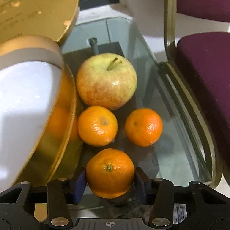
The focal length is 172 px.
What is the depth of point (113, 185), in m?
0.127
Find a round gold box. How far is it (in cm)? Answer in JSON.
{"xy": [62, 135], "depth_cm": 16.5}
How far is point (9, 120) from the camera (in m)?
0.244
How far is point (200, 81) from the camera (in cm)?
25.9
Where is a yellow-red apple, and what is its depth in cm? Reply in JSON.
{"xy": [106, 81], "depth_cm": 19.0}
